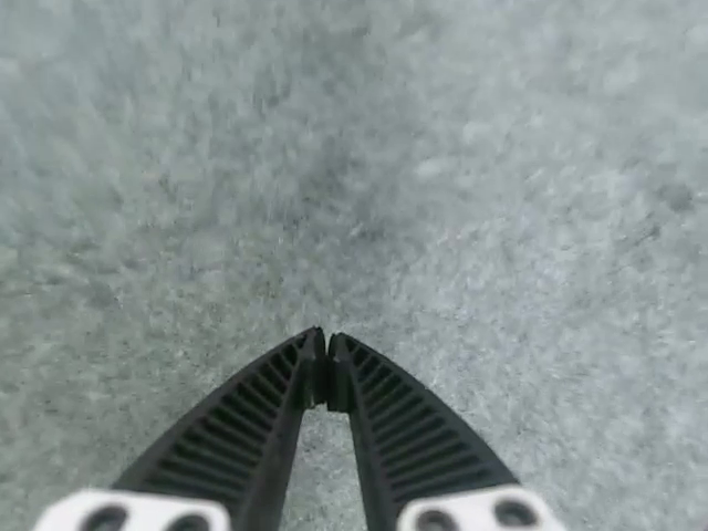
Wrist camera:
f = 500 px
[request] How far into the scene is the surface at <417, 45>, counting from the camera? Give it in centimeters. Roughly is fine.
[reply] Approximately 20 centimeters.
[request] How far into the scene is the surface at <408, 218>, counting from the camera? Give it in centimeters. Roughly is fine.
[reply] Approximately 19 centimeters.
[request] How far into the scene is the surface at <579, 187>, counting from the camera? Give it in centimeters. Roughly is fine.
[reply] Approximately 20 centimeters.
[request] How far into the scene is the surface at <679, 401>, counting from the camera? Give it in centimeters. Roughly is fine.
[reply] Approximately 20 centimeters.
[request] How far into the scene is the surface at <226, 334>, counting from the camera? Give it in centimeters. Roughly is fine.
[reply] Approximately 18 centimeters.
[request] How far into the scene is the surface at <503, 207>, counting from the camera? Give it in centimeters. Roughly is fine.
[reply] Approximately 20 centimeters.
